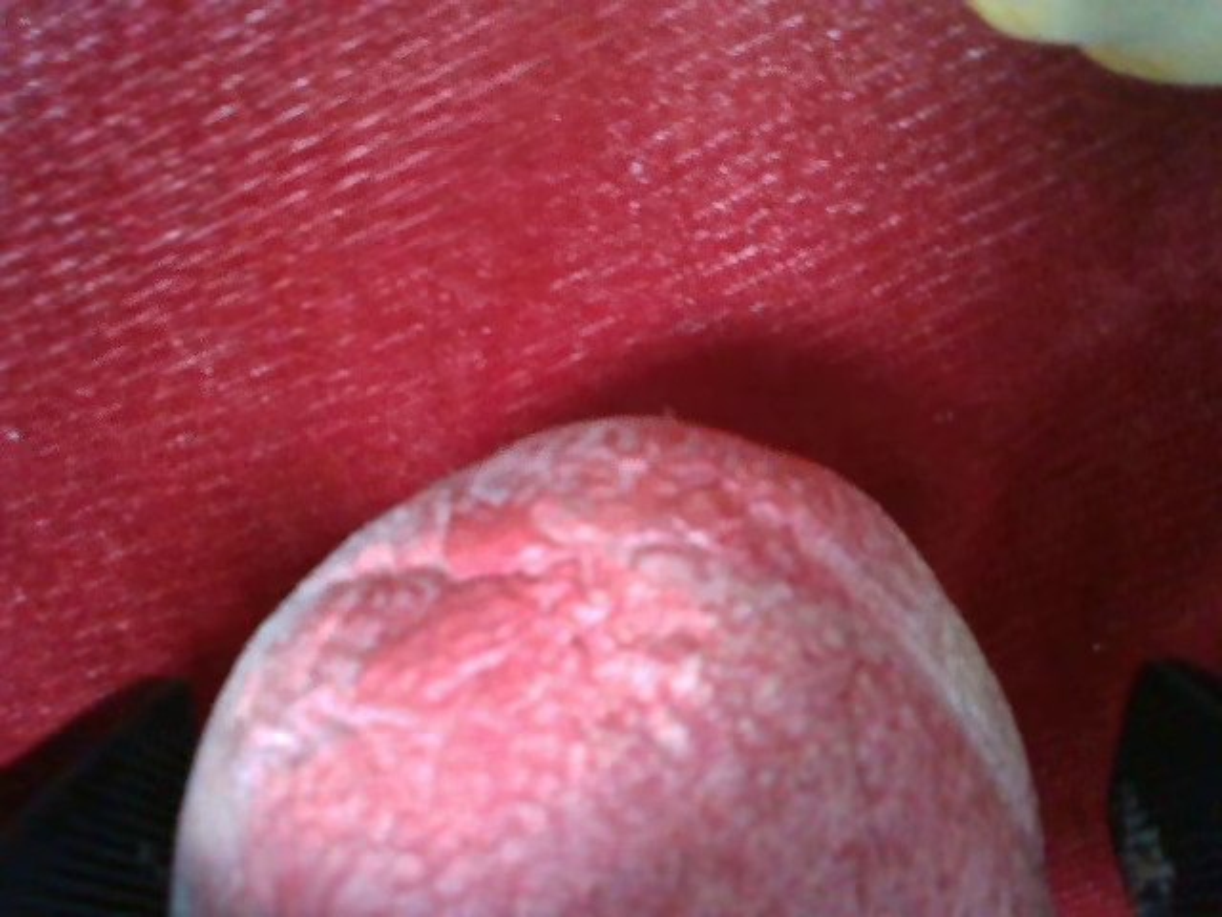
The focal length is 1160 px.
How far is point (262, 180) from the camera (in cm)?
11.1
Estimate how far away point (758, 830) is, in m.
0.073
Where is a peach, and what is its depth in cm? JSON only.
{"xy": [629, 705], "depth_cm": 7.4}
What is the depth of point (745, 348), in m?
0.121
